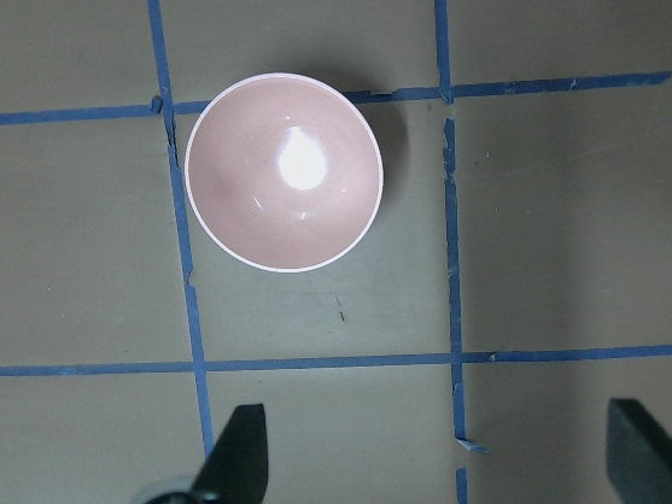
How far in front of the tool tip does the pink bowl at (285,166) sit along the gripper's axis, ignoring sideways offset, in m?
Close to 0.327 m.
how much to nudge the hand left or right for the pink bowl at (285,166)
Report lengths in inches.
4.0 in to the left, more or less.
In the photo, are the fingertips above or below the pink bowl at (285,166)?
In the photo, the fingertips are below the pink bowl at (285,166).
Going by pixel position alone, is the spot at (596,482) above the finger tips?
No.
